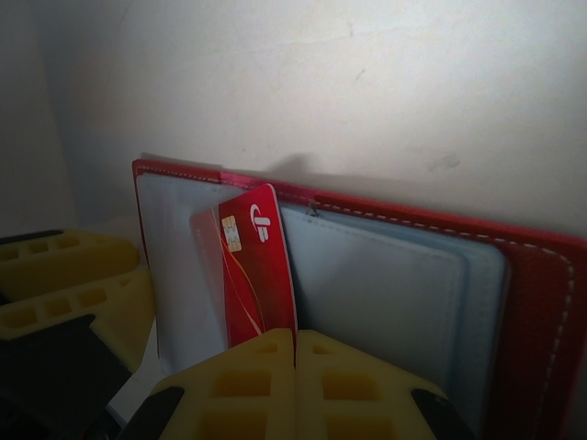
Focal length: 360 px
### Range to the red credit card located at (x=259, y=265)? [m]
0.107 metres

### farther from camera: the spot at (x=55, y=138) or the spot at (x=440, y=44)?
The spot at (x=55, y=138)

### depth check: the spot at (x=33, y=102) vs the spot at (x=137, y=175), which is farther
The spot at (x=33, y=102)

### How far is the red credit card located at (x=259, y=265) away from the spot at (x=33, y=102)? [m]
0.234 metres

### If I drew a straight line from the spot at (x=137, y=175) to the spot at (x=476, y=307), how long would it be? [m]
0.142 metres

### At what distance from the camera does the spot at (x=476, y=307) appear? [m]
0.069 metres

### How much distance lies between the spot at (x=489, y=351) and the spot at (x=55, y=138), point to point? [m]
0.260 metres

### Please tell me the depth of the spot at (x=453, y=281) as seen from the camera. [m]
0.070 metres

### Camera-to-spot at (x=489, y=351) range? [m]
0.069 metres

